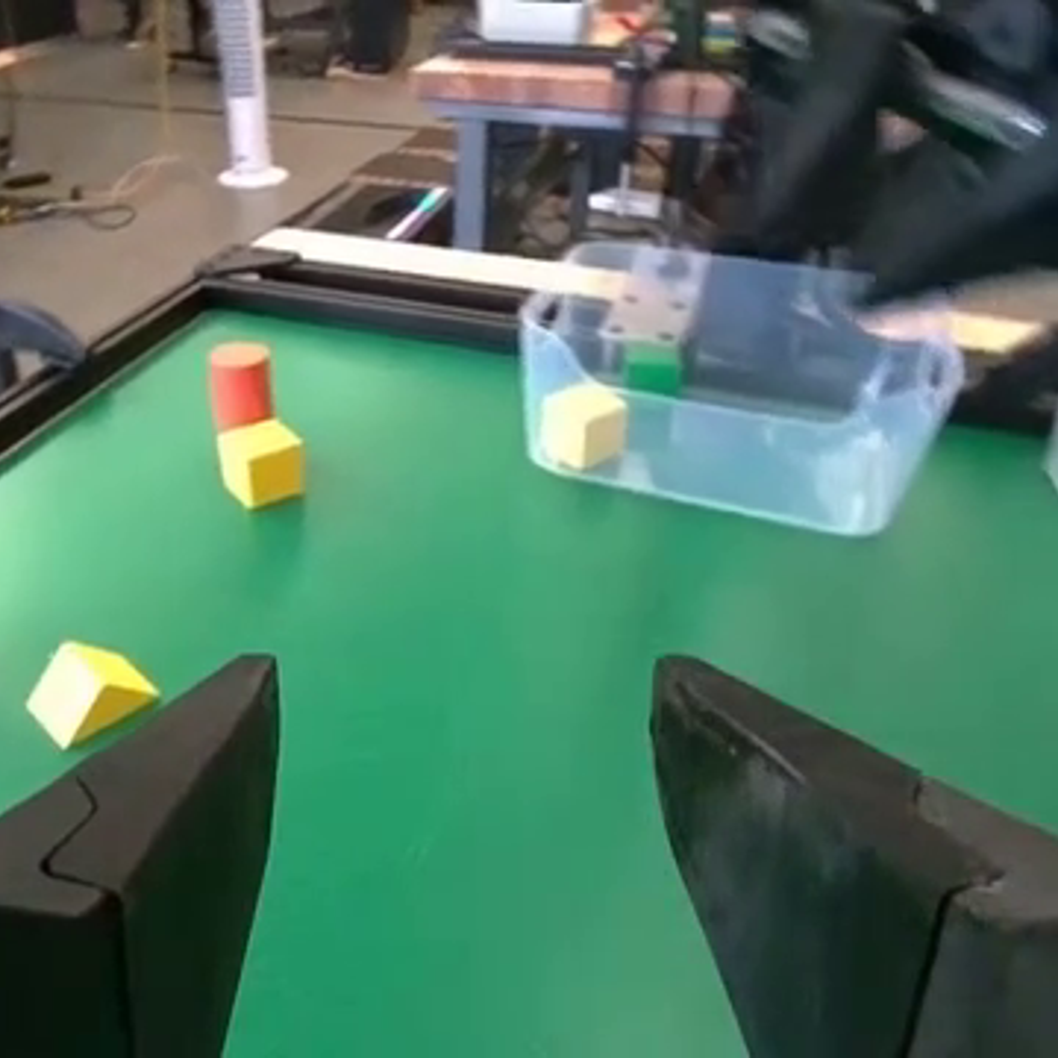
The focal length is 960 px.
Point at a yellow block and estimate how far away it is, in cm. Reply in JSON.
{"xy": [580, 412], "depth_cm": 46.1}
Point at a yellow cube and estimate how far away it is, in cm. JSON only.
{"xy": [92, 692], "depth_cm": 34.2}
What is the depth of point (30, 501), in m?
0.477
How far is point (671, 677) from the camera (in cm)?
10.2
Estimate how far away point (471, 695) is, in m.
0.363
